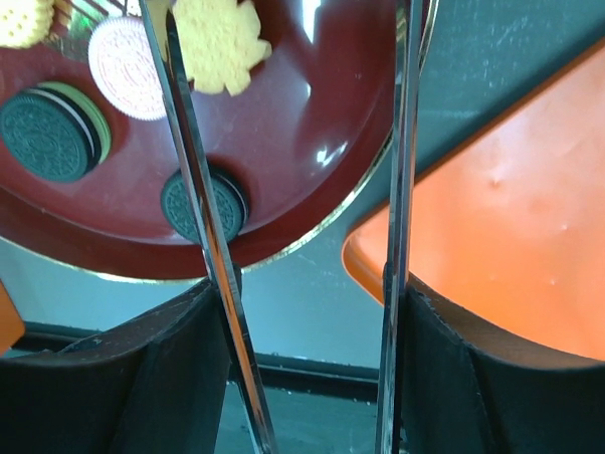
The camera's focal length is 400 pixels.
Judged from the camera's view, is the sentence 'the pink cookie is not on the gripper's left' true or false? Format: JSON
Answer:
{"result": "false"}
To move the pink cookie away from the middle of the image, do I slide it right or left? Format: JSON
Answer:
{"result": "left"}
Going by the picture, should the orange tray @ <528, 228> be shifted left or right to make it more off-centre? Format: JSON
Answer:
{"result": "right"}
